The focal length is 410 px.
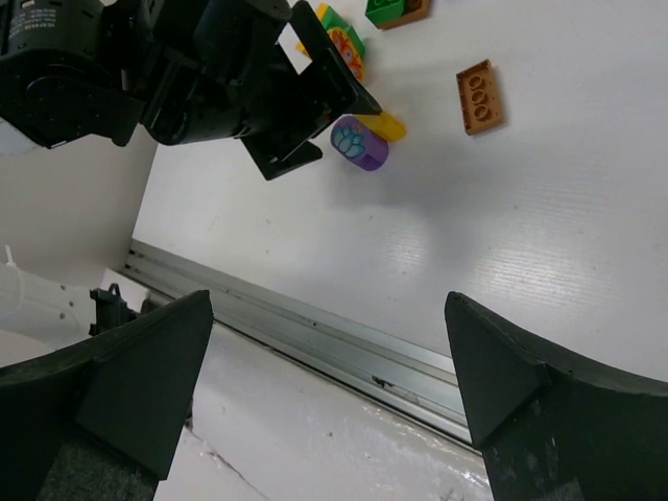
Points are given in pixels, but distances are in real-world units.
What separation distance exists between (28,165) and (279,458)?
0.642 m

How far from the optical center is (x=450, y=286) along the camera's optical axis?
36.0cm

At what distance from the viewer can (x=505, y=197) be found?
344 millimetres

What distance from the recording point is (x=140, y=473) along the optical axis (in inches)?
3.84

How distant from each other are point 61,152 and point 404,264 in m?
0.671

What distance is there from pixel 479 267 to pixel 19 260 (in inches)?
29.96

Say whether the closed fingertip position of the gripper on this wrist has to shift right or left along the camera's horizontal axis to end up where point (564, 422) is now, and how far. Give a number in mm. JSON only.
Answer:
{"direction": "right", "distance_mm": 43}

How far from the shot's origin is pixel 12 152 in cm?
24.1

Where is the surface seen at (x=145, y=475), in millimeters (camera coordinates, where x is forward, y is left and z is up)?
(100, 49, -56)

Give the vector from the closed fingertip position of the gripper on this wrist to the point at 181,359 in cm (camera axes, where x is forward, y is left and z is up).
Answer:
(-2.8, 4.2, -1.4)

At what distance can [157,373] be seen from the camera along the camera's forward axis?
10.5 centimetres

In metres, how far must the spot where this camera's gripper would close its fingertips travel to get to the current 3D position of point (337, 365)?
0.305

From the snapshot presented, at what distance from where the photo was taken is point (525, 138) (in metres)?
0.342

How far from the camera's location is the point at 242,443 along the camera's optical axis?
483 mm

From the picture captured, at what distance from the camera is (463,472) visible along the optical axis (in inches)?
12.56

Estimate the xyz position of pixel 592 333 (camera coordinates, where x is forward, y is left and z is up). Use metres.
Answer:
(0.286, -0.176, -0.061)

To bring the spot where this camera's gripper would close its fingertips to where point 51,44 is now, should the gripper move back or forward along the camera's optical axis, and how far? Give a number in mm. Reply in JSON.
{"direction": "forward", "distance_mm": 58}

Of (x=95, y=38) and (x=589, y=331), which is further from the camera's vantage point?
(x=589, y=331)

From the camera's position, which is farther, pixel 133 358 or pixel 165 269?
pixel 165 269

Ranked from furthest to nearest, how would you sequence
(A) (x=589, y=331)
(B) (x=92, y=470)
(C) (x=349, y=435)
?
(C) (x=349, y=435)
(A) (x=589, y=331)
(B) (x=92, y=470)

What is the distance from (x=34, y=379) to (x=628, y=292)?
324 mm

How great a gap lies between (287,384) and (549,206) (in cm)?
31.8

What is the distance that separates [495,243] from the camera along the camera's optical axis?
1.124 feet

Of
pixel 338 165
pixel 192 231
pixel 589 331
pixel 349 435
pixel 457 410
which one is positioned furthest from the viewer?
pixel 192 231

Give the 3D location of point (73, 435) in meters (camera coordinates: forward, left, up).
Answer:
(0.073, 0.049, -0.034)

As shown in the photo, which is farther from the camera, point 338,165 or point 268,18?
point 338,165

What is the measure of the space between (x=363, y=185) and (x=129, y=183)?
0.583m
